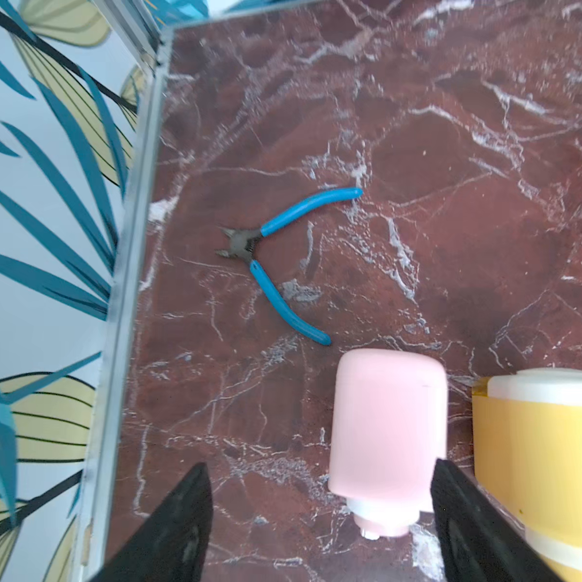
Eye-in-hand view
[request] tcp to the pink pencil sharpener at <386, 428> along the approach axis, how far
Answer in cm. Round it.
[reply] Something like 4 cm.
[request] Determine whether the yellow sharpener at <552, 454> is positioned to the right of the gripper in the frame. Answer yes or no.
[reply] Yes
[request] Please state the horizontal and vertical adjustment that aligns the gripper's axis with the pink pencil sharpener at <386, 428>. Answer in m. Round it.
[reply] The gripper should go 0.03 m to the right and 0.03 m down.
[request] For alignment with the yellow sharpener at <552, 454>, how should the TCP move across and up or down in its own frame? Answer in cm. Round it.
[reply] To line the gripper up with the yellow sharpener at <552, 454> in its own frame, it should move 10 cm to the right and 3 cm down.
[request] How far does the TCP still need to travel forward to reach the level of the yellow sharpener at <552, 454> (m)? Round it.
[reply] It's 0.03 m.
